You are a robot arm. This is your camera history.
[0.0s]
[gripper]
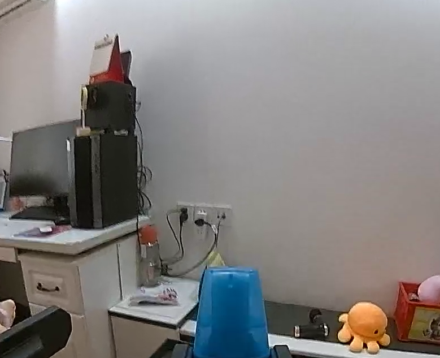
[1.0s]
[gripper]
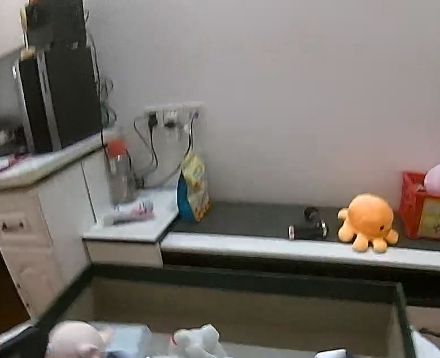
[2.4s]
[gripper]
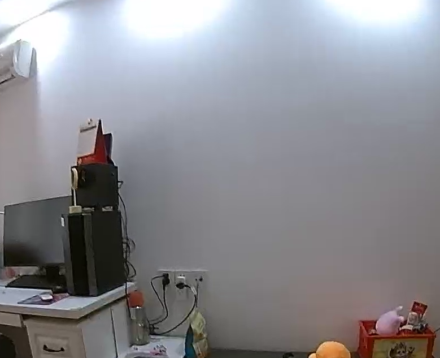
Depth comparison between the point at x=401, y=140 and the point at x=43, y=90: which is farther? the point at x=43, y=90
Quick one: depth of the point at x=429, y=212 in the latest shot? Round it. 1.4 m
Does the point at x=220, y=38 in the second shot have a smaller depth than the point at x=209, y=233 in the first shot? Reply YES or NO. YES
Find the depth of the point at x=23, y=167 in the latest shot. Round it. 1.9 m
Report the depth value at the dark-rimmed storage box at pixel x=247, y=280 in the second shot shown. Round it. 0.3 m
